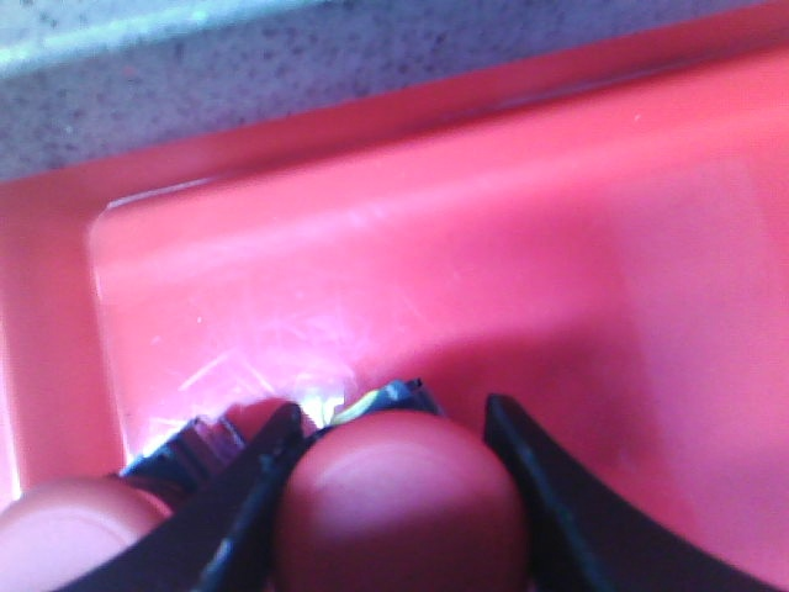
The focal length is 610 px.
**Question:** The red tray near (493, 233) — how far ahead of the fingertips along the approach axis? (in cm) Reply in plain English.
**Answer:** To be level with the red tray near (493, 233), the gripper must still advance 7.4 cm.

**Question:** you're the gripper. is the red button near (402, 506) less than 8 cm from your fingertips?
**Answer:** yep

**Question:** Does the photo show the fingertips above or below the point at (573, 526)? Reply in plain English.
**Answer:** In the photo, the fingertips are above the point at (573, 526).

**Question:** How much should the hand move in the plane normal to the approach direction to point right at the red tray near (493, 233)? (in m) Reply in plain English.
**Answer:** The alignment correction needed for the red tray near (493, 233) in the gripper's own frame is 0.027 m right and 0.021 m up.

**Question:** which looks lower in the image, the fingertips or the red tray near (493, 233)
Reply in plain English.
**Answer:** In the image, the fingertips appear lower than the red tray near (493, 233).

